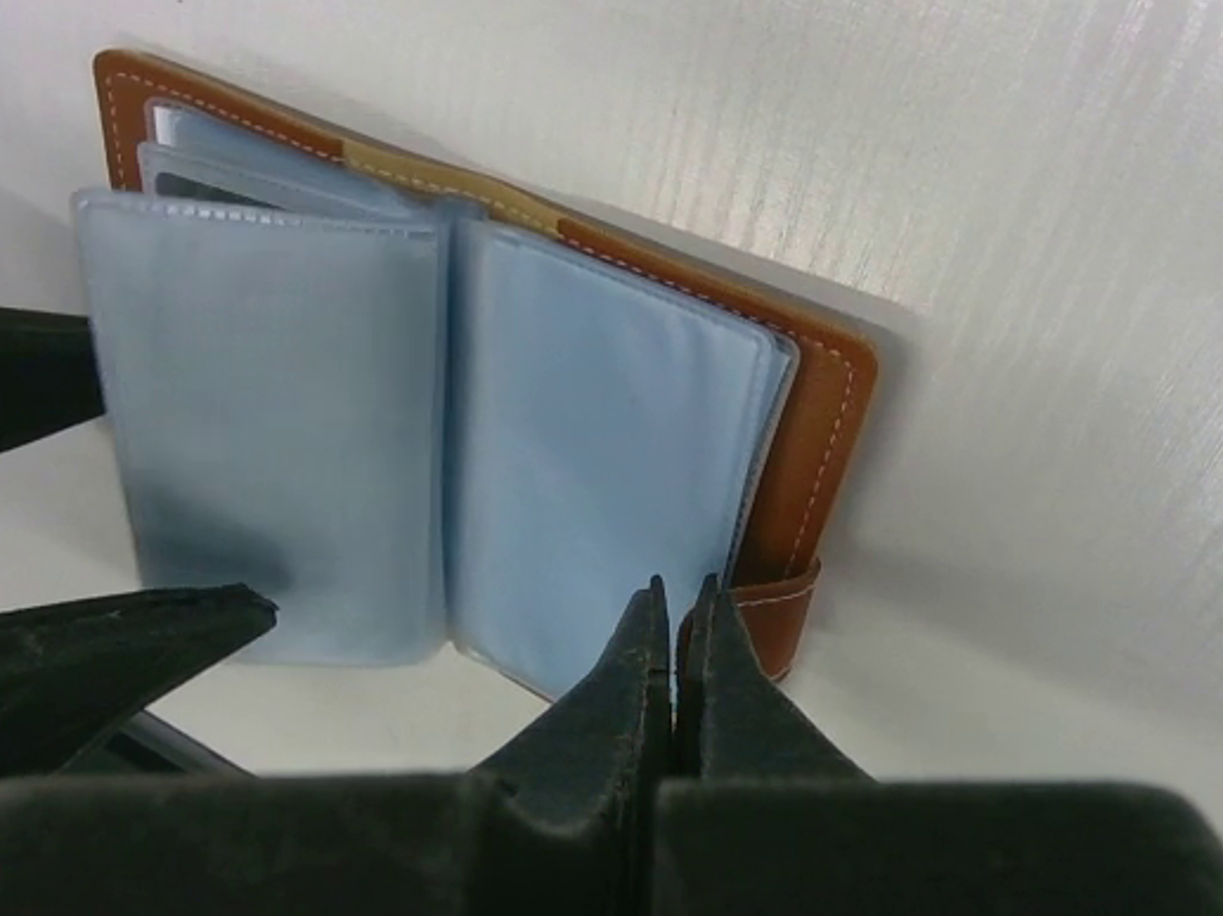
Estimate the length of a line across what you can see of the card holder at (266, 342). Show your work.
Physical span ≈ 5.5 cm
Opposite edges: (115, 426), (441, 428)
Span in the image = √((441 − 115)² + (428 − 426)²) = 326 px
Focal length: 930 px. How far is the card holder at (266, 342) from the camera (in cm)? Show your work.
Depth = focal length × physical span / span in the image = 930 × 5.5 / 326 = 15.7 cm
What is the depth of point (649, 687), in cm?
10.2
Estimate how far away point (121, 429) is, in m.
0.159
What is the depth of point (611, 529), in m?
0.164
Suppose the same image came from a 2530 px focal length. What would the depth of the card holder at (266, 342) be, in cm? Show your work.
Depth = focal length × physical span / span in the image = 2530 × 5.5 / 326 = 42.7 cm
